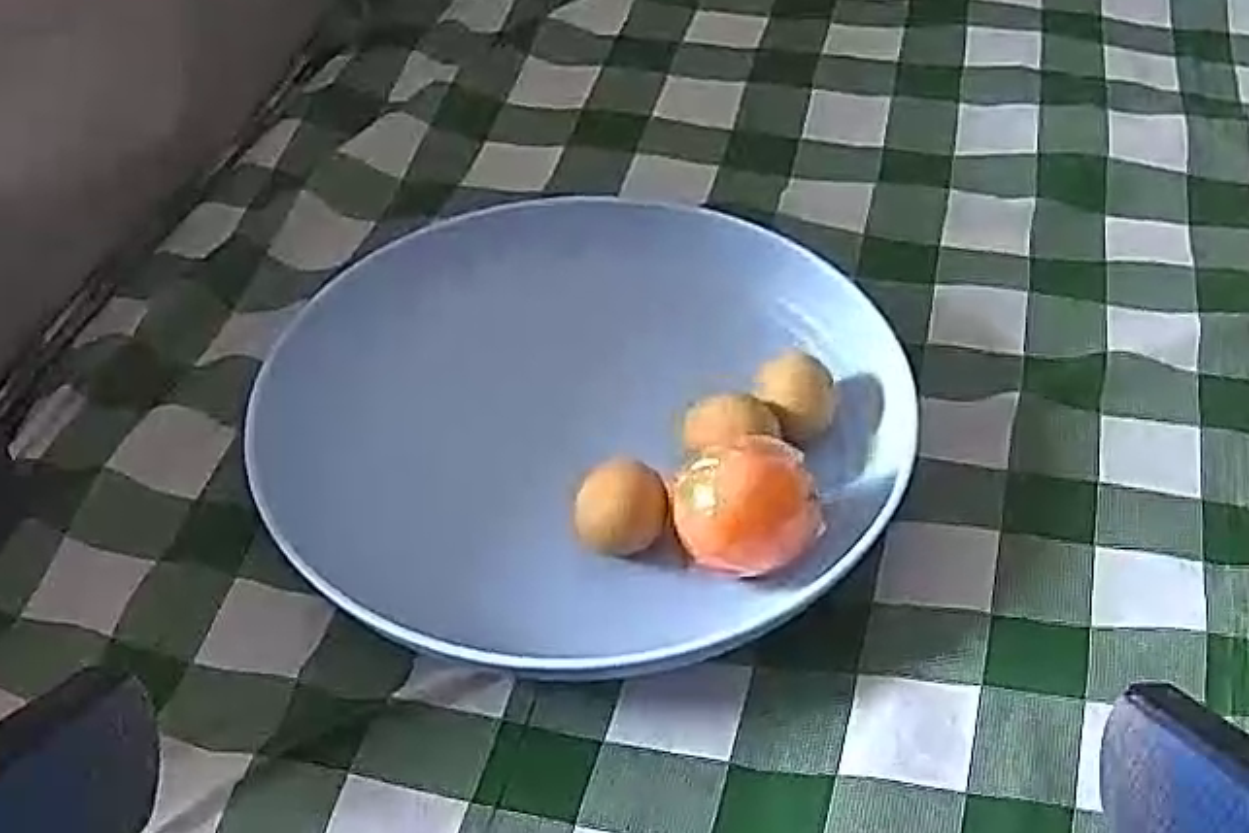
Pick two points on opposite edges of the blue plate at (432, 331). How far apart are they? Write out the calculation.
Physical size: about 19.4 cm
Opposite edges: (241, 438), (917, 438)
Apparent size = 917 - 241 = 676 px
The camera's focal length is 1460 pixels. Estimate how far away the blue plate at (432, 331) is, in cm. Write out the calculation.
Depth = focal length * physical size / apparent size = 1460 * 19.4 / 676 = 41.9 cm
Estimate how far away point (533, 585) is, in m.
0.393
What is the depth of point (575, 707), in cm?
37.1
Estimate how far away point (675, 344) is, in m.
0.463
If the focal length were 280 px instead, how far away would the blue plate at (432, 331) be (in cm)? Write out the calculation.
Depth = focal length * physical size / apparent size = 280 * 19.4 / 676 = 8.0 cm
